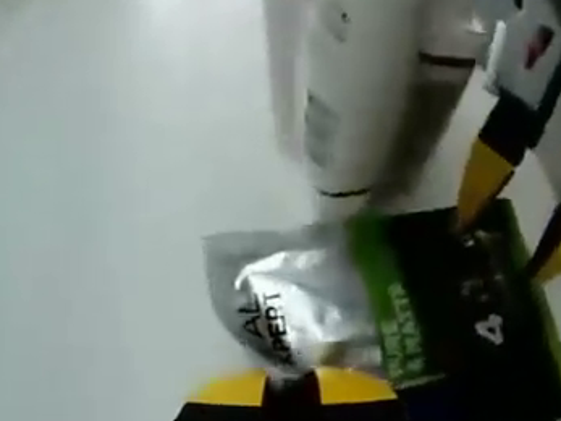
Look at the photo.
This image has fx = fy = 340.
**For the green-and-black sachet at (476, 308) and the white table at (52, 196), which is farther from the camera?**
The white table is deeper.

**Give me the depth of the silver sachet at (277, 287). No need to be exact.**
About 14 centimeters.

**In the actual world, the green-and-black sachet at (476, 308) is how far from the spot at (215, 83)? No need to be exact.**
That's roughly 19 centimeters.

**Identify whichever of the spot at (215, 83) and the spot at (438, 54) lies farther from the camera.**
The spot at (215, 83) sits farther back.

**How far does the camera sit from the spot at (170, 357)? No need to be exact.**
Roughly 13 centimeters from the viewpoint.

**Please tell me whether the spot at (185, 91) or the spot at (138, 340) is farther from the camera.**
That would be the spot at (185, 91).

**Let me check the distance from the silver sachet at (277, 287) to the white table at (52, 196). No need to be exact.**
It's about 14 centimeters.

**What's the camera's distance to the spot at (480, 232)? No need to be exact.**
Its depth is about 15 centimeters.

